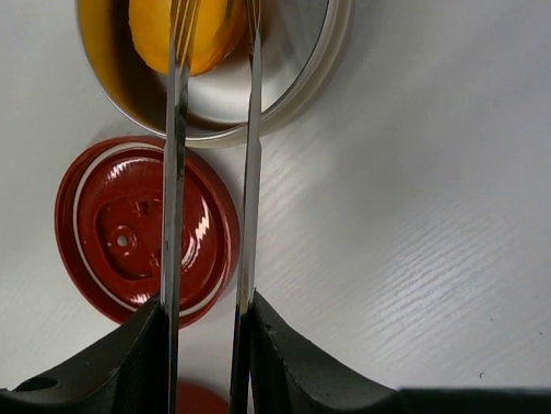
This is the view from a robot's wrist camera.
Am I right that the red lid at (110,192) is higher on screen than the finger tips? Yes
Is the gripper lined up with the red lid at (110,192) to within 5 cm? No
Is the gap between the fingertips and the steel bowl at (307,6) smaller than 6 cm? No
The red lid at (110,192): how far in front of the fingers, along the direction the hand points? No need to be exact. 11 cm
